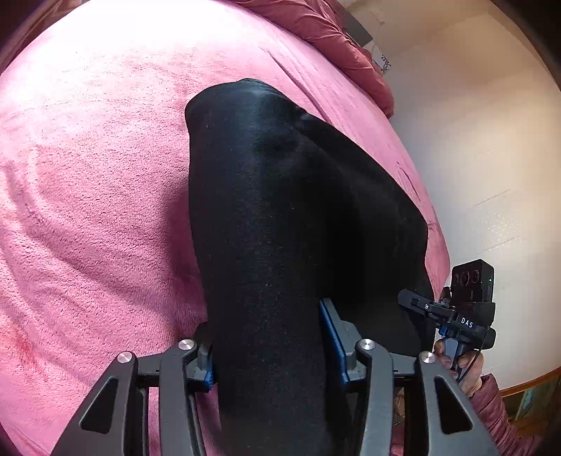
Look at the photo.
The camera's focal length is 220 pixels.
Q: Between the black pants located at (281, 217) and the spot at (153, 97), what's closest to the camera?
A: The black pants located at (281, 217) is the nearer one.
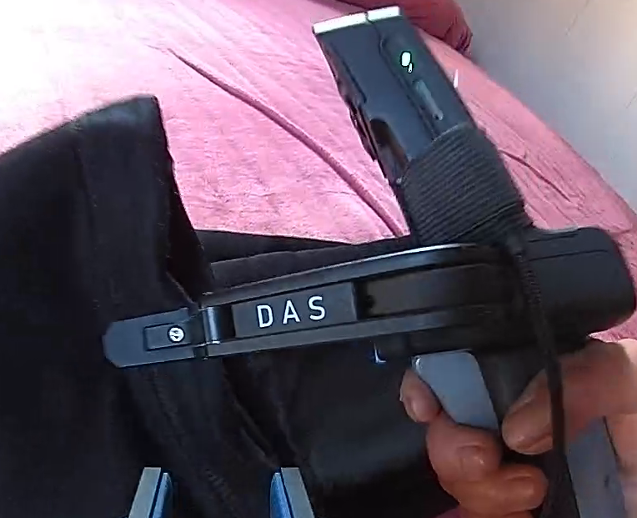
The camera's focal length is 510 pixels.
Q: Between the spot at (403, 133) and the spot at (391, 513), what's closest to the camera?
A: The spot at (403, 133) is the nearer one.
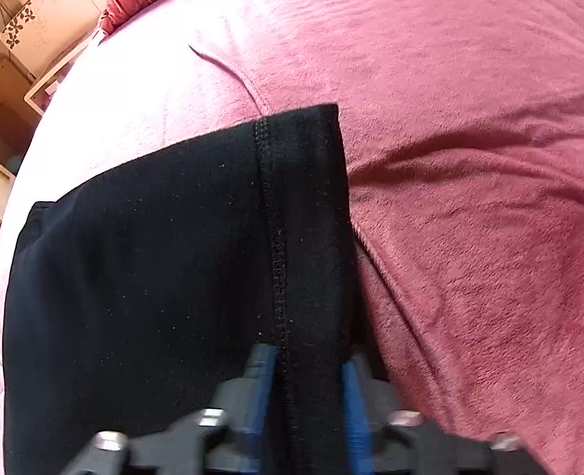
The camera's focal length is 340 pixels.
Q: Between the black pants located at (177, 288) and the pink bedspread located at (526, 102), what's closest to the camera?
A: The black pants is the nearer one.
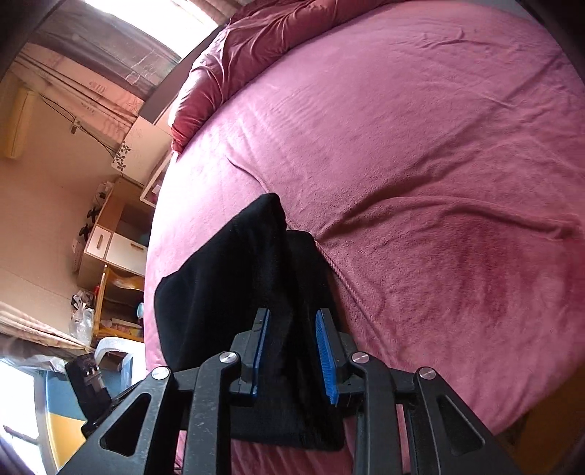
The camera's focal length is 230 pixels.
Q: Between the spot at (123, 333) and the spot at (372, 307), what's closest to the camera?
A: The spot at (372, 307) is the nearer one.
